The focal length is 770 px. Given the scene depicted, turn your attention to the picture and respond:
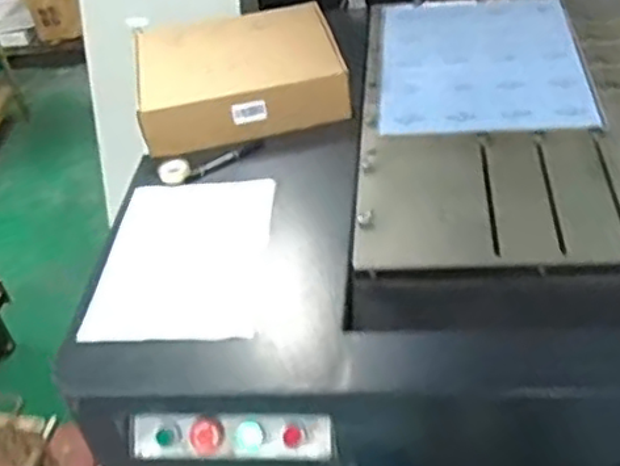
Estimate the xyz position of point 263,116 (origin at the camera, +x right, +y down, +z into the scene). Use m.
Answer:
(-0.072, -0.180, 1.187)

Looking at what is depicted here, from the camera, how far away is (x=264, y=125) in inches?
47.05

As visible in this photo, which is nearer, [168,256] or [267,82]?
[168,256]

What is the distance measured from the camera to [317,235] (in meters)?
0.993

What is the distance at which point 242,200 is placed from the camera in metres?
1.075

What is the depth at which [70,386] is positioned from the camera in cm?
86.2

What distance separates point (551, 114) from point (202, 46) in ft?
1.821

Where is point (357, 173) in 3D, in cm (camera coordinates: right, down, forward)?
(6.7, -8.3, 108.1)

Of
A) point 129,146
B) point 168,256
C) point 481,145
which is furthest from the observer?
point 129,146

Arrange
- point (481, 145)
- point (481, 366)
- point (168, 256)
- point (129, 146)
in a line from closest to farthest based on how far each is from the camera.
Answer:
point (481, 366), point (168, 256), point (481, 145), point (129, 146)

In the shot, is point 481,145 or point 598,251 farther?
point 481,145

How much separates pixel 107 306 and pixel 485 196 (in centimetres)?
50.2

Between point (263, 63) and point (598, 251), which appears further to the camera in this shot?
point (263, 63)

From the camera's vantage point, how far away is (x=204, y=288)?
954mm

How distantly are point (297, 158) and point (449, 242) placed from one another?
306 millimetres

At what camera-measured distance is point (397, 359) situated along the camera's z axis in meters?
0.871

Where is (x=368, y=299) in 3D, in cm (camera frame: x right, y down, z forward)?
(6.9, 7.9, 90.8)

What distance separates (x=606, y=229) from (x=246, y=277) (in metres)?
0.447

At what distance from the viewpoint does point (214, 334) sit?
2.901ft

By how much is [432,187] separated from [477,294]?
0.197 metres

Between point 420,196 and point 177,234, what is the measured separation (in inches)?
12.92

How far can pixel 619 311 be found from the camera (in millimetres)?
872

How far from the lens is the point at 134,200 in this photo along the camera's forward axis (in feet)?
3.567
